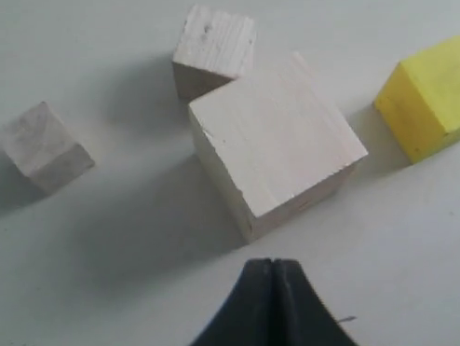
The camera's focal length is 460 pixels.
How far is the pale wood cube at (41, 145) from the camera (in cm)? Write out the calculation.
Physical size: about 5.2 cm
Edge pixels: (19, 117), (69, 181)
Size in pixels = sqrt((69 - 19)^2 + (181 - 117)^2) = 81 px
Depth = focal length * physical size / size in pixels = 460 * 5.2 / 81 = 29.5 cm
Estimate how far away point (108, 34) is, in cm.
36.8
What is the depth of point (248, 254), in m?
0.33
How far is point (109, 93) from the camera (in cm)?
35.3
